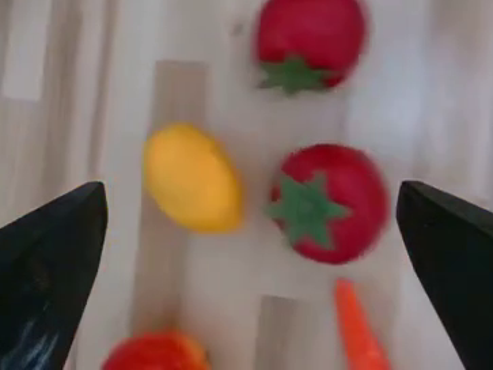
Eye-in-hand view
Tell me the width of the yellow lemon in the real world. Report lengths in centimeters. 4.9
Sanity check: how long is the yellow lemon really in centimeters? 7.2
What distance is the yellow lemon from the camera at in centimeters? 25.6
